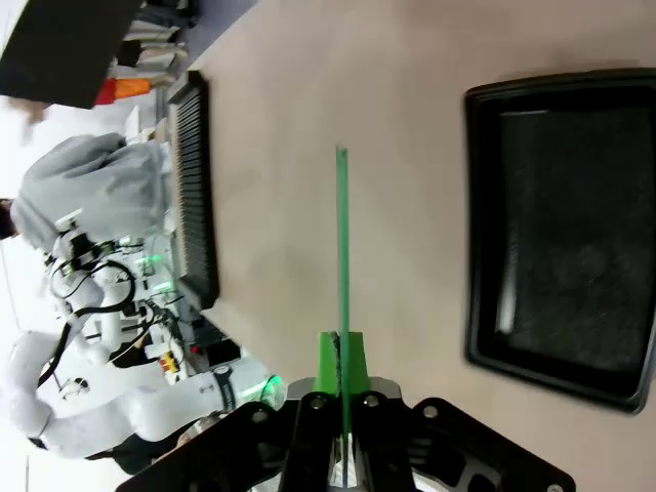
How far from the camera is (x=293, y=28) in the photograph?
40.3 centimetres

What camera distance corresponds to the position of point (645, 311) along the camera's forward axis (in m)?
0.153

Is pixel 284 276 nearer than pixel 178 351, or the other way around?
pixel 284 276

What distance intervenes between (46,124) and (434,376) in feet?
16.926

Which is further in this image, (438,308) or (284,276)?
(284,276)

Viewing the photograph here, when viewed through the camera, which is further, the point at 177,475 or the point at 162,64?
the point at 162,64

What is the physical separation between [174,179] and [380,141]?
745 millimetres

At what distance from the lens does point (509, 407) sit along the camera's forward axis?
0.245 meters

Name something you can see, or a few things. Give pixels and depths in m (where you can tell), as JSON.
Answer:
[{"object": "PCB", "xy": [342, 236]}, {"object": "tray", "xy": [562, 230], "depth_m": 0.196}]

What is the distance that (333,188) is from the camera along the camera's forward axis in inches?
15.33

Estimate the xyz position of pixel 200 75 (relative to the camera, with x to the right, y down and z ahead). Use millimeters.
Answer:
(-252, -350, 637)

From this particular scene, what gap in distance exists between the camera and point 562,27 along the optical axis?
0.170 meters

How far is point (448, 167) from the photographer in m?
0.269

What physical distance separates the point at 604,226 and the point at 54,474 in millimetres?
4339

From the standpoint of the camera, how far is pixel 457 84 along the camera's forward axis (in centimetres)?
24.7

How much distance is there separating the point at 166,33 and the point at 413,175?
14.214 feet

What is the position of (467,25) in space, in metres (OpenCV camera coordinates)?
(0.104, -0.171, 0.226)

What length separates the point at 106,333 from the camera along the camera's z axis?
162.4 centimetres
